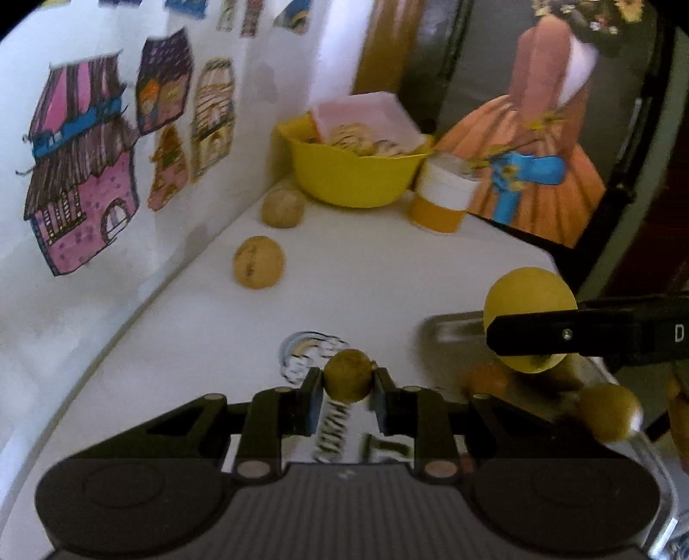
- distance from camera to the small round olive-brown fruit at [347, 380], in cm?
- 13.7 cm
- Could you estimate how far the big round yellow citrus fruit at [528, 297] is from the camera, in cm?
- 13.9 cm
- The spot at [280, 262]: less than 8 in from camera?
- No
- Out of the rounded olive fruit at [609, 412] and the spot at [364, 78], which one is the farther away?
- The spot at [364, 78]
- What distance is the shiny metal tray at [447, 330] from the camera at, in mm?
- 269 mm
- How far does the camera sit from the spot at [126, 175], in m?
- 0.144 m
